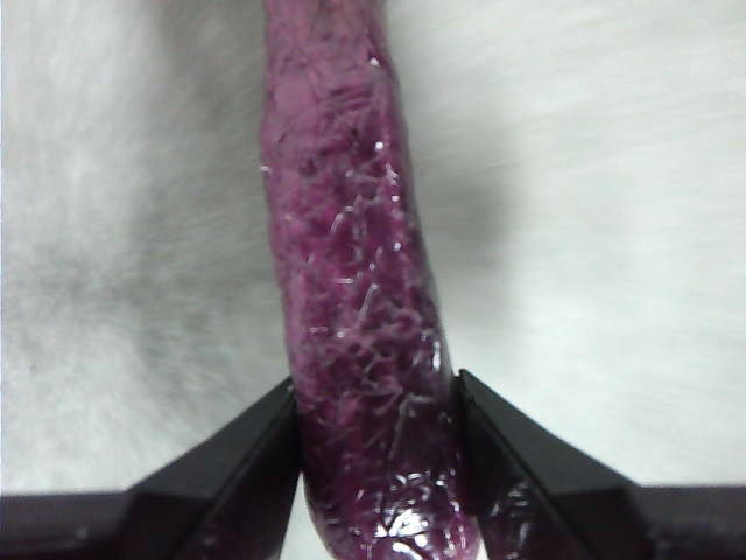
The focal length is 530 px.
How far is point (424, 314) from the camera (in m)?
0.107
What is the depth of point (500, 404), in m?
0.110
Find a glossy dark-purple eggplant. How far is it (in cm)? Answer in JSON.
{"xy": [360, 316], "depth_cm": 10.5}
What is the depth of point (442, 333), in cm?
11.3
